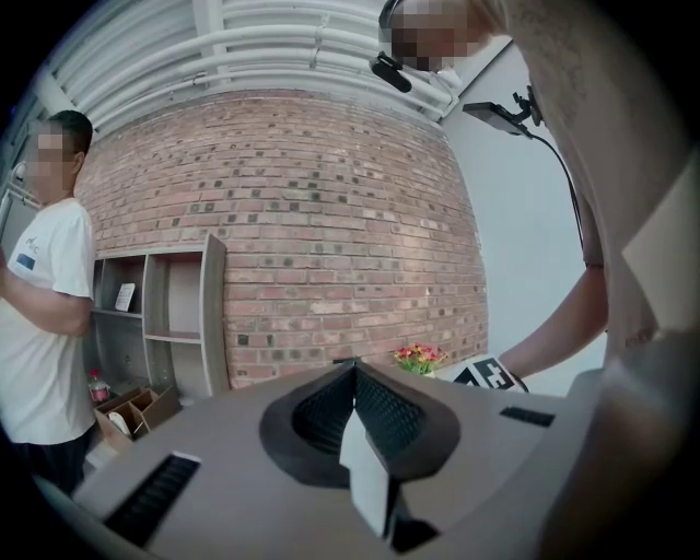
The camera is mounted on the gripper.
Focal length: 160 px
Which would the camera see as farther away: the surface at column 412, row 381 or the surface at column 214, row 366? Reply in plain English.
Between the surface at column 412, row 381 and the surface at column 214, row 366, the more distant from the lens is the surface at column 214, row 366.

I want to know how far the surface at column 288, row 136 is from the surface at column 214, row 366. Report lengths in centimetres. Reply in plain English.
The estimated distance from the surface at column 214, row 366 to the surface at column 288, row 136 is 107.6 centimetres.

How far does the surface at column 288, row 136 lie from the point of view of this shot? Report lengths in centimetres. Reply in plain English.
The distance from the camera to the surface at column 288, row 136 comes out to 66.9 centimetres.

